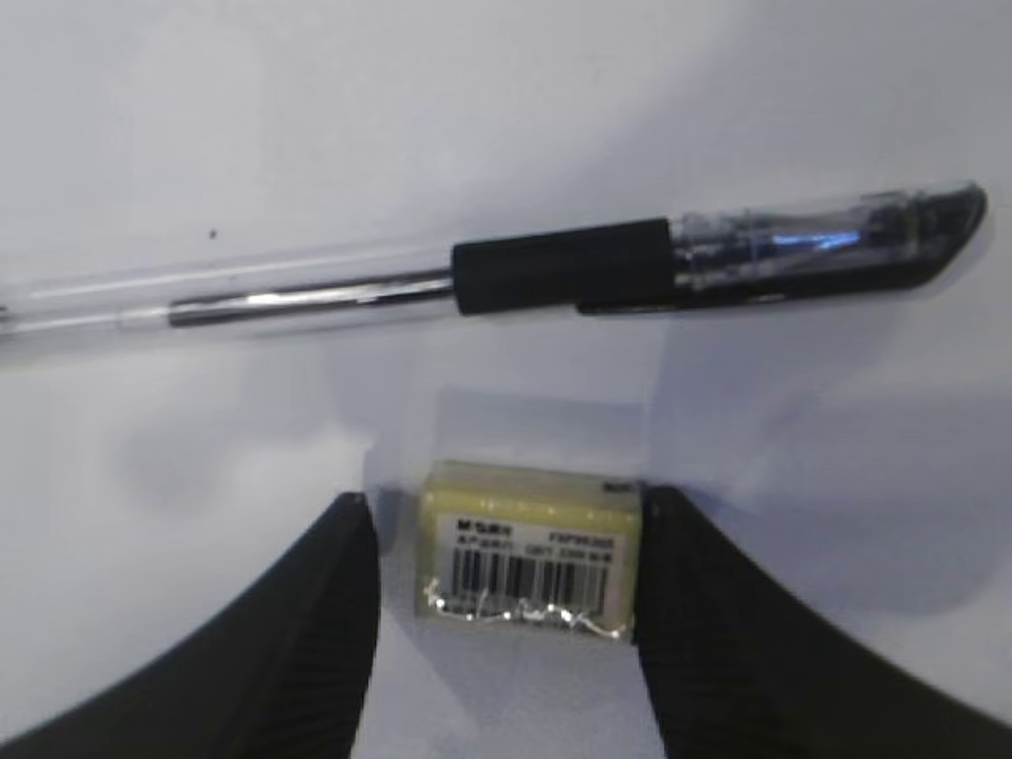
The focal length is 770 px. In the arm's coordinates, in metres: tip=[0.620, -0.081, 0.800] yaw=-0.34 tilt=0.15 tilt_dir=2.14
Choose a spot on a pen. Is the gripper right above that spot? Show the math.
Pen: pixel (554, 272)
Going straight down, the gripper lands at: (500, 512)
Error right in the picture ~ 0.007 m
Error up in the picture ~ 0.040 m
Picture right, in the arm's axes = (cos(yaw), sin(yaw)) = (cos(-0.34), sin(-0.34)) = (0.943, -0.333)
Picture up, in the arm's axes = (-sin(yaw), cos(yaw)) = (0.333, 0.943)
Move = error right * picture right + error up * picture up = 0.007 * (0.943, -0.333) + 0.040 * (0.333, 0.943) = (0.020, 0.035) m
Goal = tip + move = (0.620, -0.081) + (0.020, 0.035) = (0.640, -0.046) m
Distance to move = sqrt(0.020**2 + 0.035**2) = 0.040 m
Lined up (within 0.02 m)? 0.040 >= 0.02, so no
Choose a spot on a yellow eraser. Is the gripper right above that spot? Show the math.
Yellow eraser: pixel (530, 552)
Going straight down, the gripper lands at: (500, 512)
Error right in the picture ~ 0.006 m
Error up in the picture ~ 0.002 m
Picture right, in the arm's axes = (cos(yaw), sin(yaw)) = (cos(-0.34), sin(-0.34)) = (0.943, -0.333)
Picture up, in the arm's axes = (-sin(yaw), cos(yaw)) = (0.333, 0.943)
Move = error right * picture right + error up * picture up = 0.006 * (0.943, -0.333) + 0.002 * (0.333, 0.943) = (0.006, 0.000) m
Goal = tip + move = (0.620, -0.081) + (0.006, 0.000) = (0.626, -0.081) m
Distance to move = sqrt(0.006**2 + 0.000**2) = 0.006 m
Lined up (within 0.02 m)? 0.006 < 0.02, so yes
